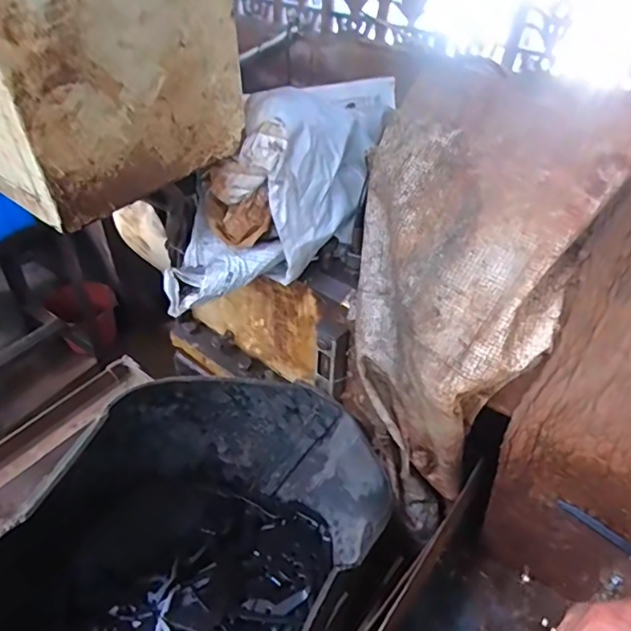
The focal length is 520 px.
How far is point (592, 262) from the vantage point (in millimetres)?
374

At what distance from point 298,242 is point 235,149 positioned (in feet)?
0.349

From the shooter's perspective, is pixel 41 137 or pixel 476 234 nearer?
pixel 41 137

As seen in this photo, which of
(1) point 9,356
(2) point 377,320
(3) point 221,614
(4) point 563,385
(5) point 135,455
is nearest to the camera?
(4) point 563,385

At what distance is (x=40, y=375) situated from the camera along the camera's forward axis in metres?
1.824

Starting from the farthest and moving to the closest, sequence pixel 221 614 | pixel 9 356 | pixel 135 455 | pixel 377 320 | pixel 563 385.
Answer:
pixel 9 356
pixel 135 455
pixel 221 614
pixel 377 320
pixel 563 385

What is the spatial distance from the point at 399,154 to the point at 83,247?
55.31 inches

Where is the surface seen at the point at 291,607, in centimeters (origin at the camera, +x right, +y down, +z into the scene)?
(-2.7, 32.0, 57.5)

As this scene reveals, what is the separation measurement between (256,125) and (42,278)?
6.205ft

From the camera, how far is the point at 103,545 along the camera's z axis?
2.121ft

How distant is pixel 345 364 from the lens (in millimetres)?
601

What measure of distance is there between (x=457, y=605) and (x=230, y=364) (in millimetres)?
429

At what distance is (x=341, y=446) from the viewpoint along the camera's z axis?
2.149 feet

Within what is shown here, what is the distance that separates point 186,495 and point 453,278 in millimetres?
480

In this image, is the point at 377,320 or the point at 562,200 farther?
the point at 377,320

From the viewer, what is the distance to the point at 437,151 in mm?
434

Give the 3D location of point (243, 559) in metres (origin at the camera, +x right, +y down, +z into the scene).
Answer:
(-0.086, 0.292, 0.627)

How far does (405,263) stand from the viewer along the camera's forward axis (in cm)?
43.0

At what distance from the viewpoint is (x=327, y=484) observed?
0.665 metres

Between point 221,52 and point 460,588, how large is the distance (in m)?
0.574

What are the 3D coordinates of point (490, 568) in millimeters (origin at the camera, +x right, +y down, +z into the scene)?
(194, 281, 581)

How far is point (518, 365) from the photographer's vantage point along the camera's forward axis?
0.376 meters

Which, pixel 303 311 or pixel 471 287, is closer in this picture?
pixel 471 287
